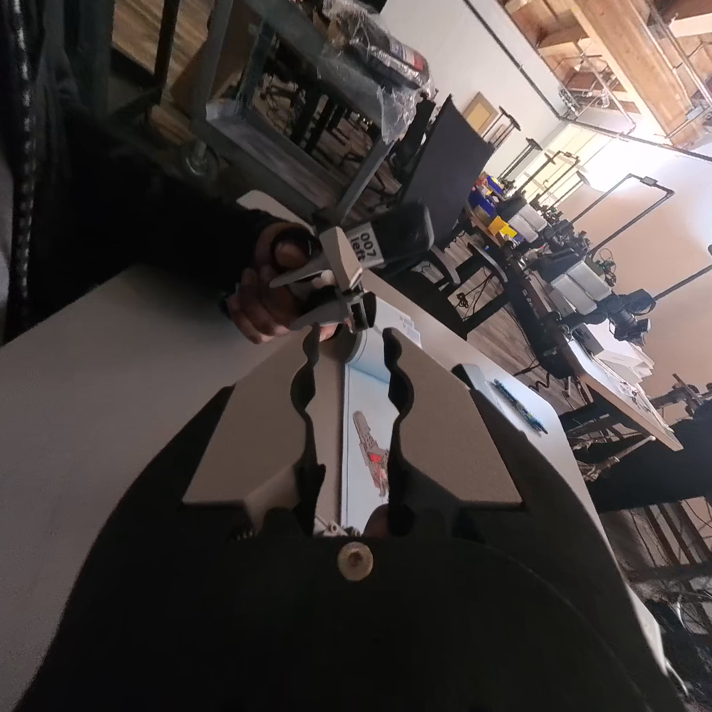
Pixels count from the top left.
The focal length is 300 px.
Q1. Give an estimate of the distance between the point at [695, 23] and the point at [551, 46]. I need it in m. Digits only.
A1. 2.52

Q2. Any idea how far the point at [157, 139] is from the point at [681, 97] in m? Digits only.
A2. 6.45

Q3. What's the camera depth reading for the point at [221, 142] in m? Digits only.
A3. 1.56

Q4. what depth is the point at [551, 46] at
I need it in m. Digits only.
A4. 5.00

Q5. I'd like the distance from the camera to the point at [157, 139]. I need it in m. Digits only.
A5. 1.67

